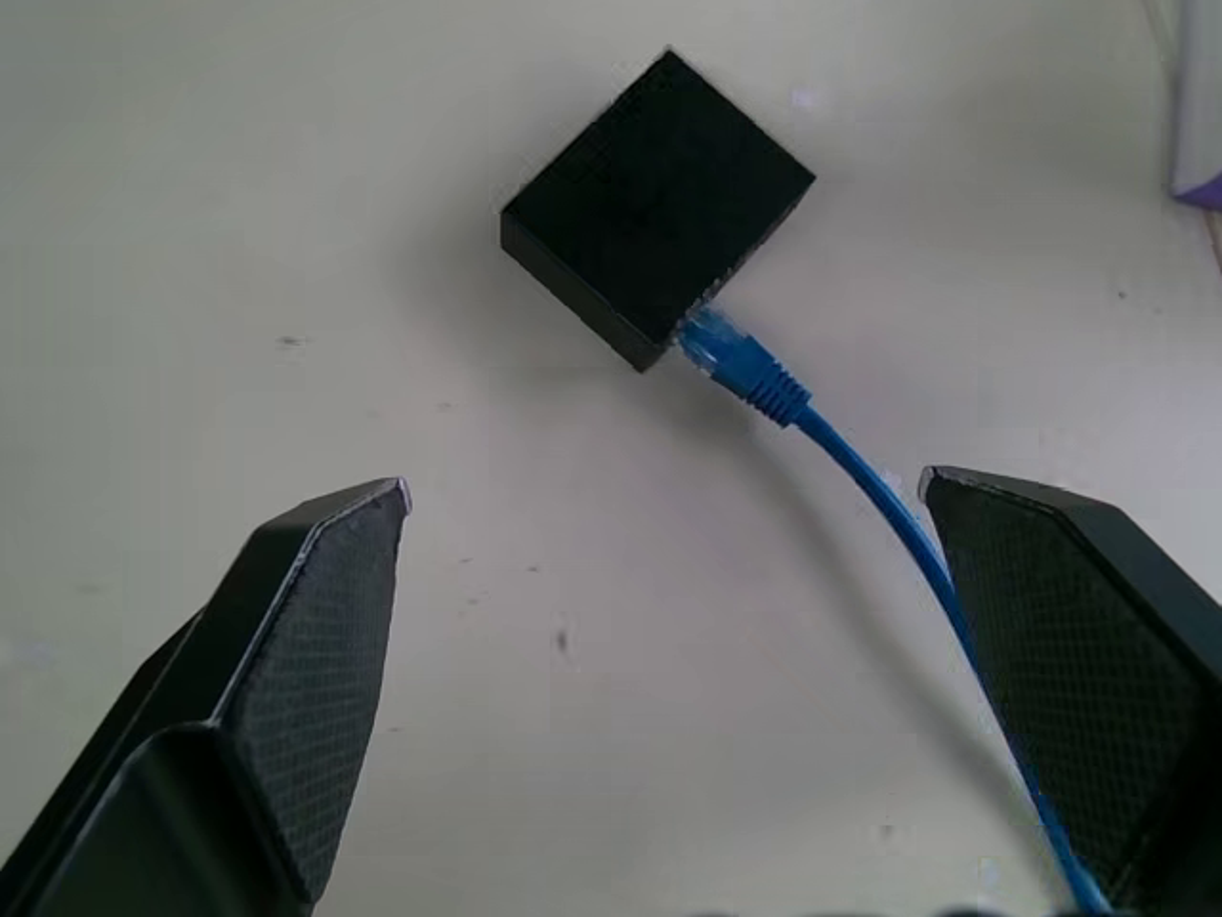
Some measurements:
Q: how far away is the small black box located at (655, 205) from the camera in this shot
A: Its depth is about 16.2 cm.
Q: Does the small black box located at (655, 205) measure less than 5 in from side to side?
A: Yes
